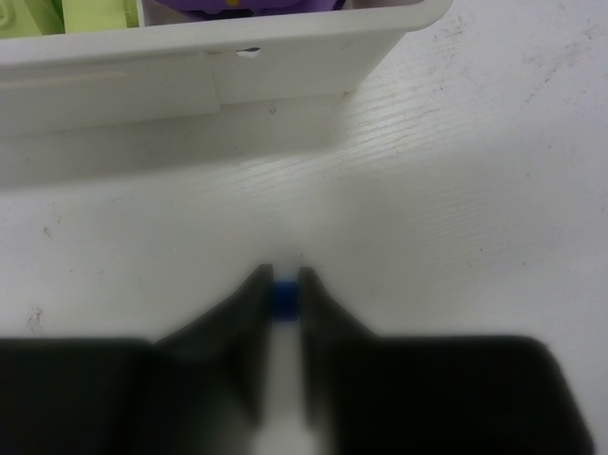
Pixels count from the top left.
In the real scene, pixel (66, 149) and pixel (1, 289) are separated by 2.4 inches, point to point.
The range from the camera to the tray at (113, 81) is 4.3 inches.
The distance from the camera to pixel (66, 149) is 5.9 inches.
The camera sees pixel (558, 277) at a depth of 6.6 inches.
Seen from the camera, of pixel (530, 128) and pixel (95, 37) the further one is pixel (530, 128).
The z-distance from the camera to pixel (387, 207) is 6.3 inches.
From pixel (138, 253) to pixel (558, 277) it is 7.3 inches.
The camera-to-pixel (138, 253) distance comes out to 5.9 inches.
